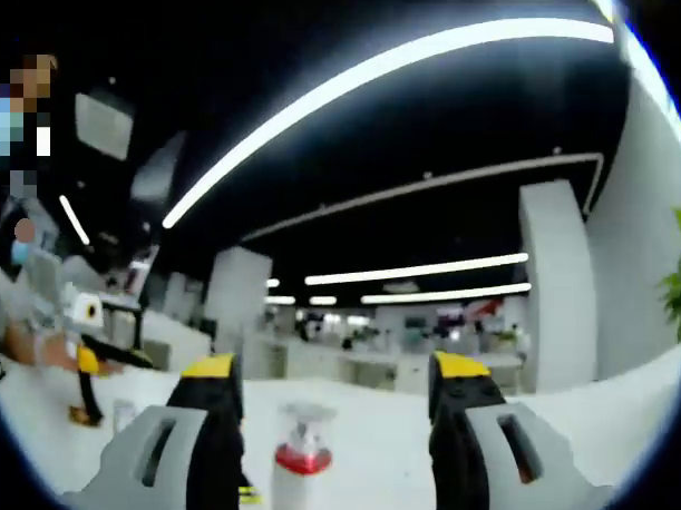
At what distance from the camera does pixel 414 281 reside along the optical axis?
5196mm

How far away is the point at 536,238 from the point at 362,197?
221.9 centimetres

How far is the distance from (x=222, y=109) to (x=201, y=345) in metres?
2.368

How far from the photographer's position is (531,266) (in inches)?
85.27

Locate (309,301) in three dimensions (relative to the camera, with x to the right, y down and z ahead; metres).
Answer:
(-0.781, 1.159, 5.842)

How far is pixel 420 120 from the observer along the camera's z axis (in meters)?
1.922

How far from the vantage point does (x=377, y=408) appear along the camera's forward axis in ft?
2.057

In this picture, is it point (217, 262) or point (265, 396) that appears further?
point (217, 262)

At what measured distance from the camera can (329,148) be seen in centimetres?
249.1

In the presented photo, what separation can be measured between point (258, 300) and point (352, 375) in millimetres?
2921

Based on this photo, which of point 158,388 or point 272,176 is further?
point 272,176

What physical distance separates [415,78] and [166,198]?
1.993 m

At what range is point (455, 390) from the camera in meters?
0.070

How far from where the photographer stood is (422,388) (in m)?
1.904

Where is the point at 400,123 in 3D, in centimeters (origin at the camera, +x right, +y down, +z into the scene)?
(58.8, -128.3, 200.0)

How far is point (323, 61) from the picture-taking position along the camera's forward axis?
1.471 meters

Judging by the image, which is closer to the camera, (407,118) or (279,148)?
(407,118)
